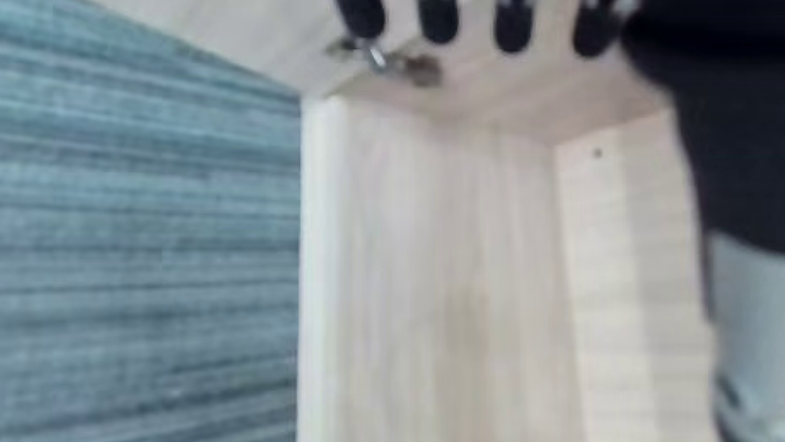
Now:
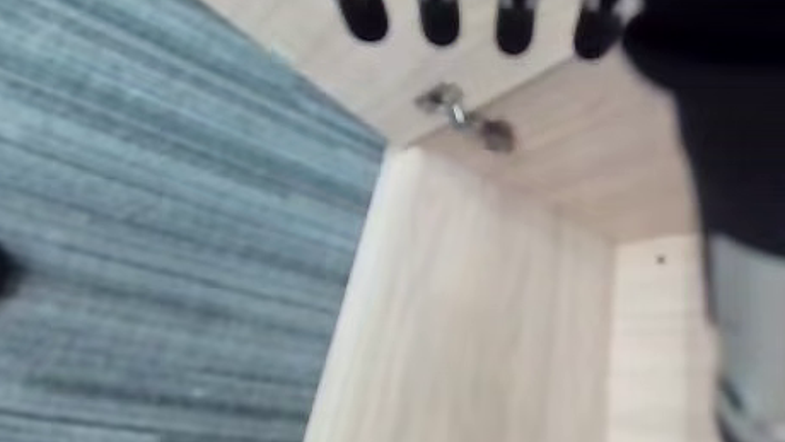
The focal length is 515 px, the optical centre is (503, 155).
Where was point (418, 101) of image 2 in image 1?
[330, 50]
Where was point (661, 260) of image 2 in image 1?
[598, 154]
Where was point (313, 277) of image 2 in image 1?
[261, 251]
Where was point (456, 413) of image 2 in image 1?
[437, 340]
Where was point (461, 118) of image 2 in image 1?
[381, 61]
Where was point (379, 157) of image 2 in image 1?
[297, 111]
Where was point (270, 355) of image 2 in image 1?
[240, 337]
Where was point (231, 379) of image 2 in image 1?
[207, 370]
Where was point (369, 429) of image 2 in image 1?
[360, 378]
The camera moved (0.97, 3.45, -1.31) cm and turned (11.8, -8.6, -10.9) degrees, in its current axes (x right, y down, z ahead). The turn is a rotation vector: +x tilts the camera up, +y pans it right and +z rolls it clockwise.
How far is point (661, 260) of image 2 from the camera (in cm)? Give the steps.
Match in image 1: (598, 154)
Lens distortion: small
Corrected for the turn = (598, 154) rotated by (-11.8, 8.6, 10.9) degrees = (672, 290)
Disparity in y = 290 − 260 = 30 px
Pixels from centre = 290 − 155 = 135 px
Depth = (focal length × move down − pixels from centre × move ahead) ÷ disparity = (515 × 3.45 − 135 × (-1.31)) ÷ 30 = (1776.75 − (-176.85)) ÷ 30 = 1953.6 ÷ 30 = 65.1 cm
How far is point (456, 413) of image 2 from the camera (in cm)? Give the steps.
Match in image 1: (437, 340)
Lens distortion: small
Corrected for the turn = (437, 340) rotated by (-11.8, 8.6, 10.9) degrees = (464, 457)
Disparity in y = 457 − 413 = 44 px
Pixels from centre = 457 − 155 = 302 px
Depth = (focal length × move down − pixels from centre × move ahead) ÷ disparity = (515 × 3.45 − 302 × (-1.31)) ÷ 44 = (1776.75 − (-395.62)) ÷ 44 = 2172.37 ÷ 44 = 49.4 cm
